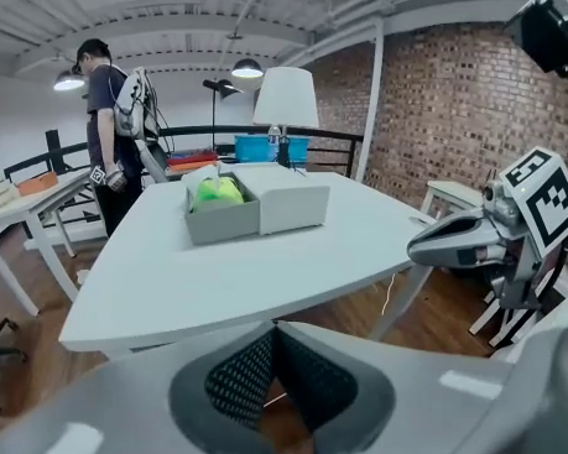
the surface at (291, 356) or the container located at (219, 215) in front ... surface at (291, 356)
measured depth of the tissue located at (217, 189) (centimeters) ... 32
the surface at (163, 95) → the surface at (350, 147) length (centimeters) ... 498
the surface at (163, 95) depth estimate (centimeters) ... 386
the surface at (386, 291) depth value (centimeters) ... 123
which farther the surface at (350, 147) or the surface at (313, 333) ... surface at (350, 147)
